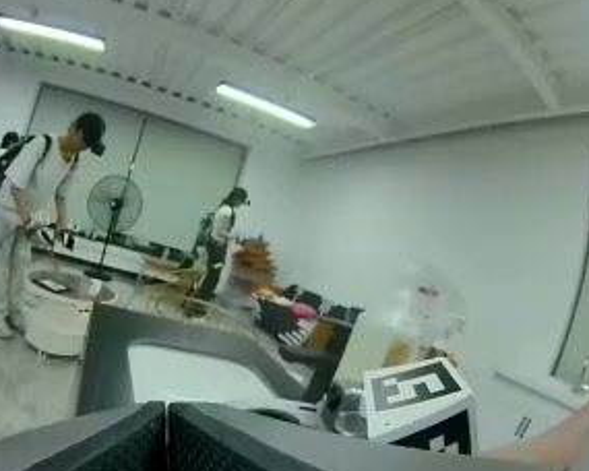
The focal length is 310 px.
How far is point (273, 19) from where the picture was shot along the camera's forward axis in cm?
251.3

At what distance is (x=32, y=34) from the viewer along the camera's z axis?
262.1cm

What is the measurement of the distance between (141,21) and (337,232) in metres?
3.439

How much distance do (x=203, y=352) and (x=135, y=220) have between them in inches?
145.08

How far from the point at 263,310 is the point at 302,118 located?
2.474 m

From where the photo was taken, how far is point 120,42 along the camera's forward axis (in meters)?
2.968

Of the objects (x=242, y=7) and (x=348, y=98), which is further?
(x=348, y=98)

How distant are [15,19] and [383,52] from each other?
3463 millimetres

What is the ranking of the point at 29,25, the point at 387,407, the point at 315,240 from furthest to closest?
the point at 315,240, the point at 29,25, the point at 387,407

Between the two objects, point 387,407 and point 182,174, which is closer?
point 387,407

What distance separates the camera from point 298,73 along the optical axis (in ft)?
10.758

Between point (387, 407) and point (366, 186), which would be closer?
point (387, 407)

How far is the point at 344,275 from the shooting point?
4.134m

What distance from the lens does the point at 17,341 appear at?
1348 millimetres

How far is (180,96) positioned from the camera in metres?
4.369

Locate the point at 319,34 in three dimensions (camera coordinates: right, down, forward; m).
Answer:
(0.325, -1.738, 2.638)

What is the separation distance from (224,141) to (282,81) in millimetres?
1819

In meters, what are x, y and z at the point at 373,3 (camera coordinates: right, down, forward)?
(0.699, -1.666, 2.164)

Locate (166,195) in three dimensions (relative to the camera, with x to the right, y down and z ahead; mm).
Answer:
(-1836, -622, 4341)

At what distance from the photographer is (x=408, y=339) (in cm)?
48.6

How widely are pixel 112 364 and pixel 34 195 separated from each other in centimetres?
154.4

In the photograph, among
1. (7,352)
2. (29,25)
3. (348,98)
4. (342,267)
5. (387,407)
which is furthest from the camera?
(342,267)

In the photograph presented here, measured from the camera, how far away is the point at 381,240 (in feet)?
12.702
